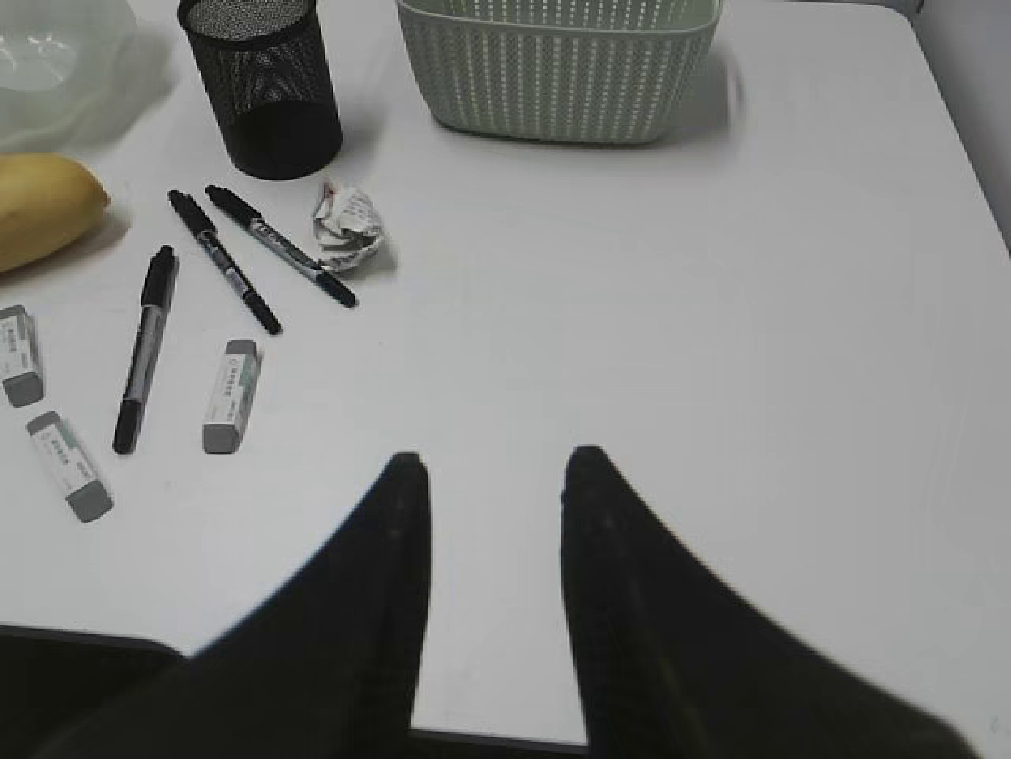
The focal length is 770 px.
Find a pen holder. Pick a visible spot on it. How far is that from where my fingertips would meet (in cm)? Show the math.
Where the fingertips would meet: at (501, 513), depth ≈ 12.1 cm
Pen holder: at (258, 48), depth ≈ 43.3 cm
Forward = object depth − fingertip depth = 43.3 − 12.1 = 31.2 cm
Right of the fingertips ≈ -13.8 cm
Down from the fingertips ≈ -19.3 cm
Total distance = √(forward² + right² + down²) = √(31.2² + (-13.8)² + (-19.3)²) = 39.2 cm
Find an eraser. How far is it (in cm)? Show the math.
Position in the image: (229, 407)
Edges: (217, 452), (248, 341)
Size in pixels = √((248 − 217)² + (452 − 341)²) = 115 px
Actual size ≈ 6.1 cm
Distance from the camera = focal length × actual size / size in pixels = 770 × 6.1 / 115 = 40.8 cm
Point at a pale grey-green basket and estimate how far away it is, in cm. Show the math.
Position in the image: (531, 70)
Edges: (414, 71), (695, 71)
Size in pixels = 695 − 414 = 281 px
Actual size ≈ 17.4 cm
Distance from the camera = focal length × actual size / size in pixels = 770 × 17.4 / 281 = 47.7 cm
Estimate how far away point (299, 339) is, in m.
0.416
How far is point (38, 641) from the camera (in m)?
0.322
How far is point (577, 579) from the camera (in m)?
0.107
